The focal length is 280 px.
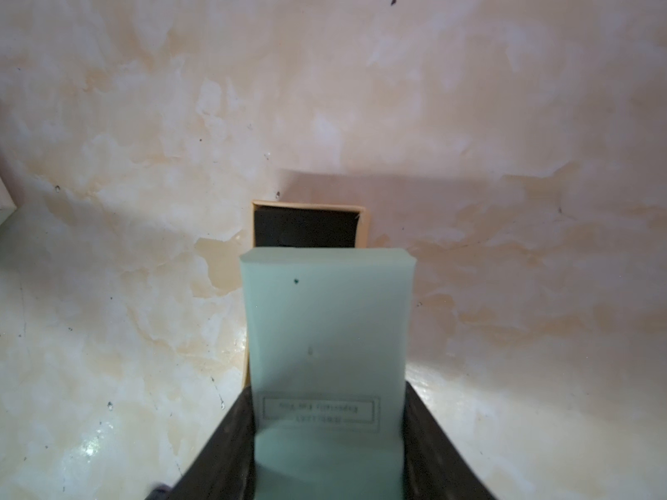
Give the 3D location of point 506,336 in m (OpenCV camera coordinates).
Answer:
(0.077, 0.036, 0.128)

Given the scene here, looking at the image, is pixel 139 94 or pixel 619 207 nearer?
pixel 619 207

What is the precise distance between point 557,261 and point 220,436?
5.53 inches

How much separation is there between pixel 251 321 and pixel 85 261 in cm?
15.1

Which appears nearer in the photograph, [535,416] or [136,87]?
[535,416]

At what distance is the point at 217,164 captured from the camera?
0.479 ft

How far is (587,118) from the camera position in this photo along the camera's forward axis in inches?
4.56

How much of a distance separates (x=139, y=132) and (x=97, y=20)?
0.066m

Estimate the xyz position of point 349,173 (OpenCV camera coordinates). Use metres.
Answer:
(0.008, -0.035, 0.134)

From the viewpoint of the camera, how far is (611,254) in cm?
11.8

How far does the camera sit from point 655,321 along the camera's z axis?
0.118m

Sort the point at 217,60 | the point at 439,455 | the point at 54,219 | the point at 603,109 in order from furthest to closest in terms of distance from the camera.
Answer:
1. the point at 54,219
2. the point at 217,60
3. the point at 603,109
4. the point at 439,455

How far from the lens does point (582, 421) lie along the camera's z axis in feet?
0.412

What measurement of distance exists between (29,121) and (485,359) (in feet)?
0.933

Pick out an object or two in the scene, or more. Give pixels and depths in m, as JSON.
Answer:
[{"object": "mint lid", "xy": [324, 321], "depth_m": 0.080}]

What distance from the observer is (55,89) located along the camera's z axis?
0.160 m

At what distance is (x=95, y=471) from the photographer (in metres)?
0.176

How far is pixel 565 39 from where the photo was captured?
4.52 inches
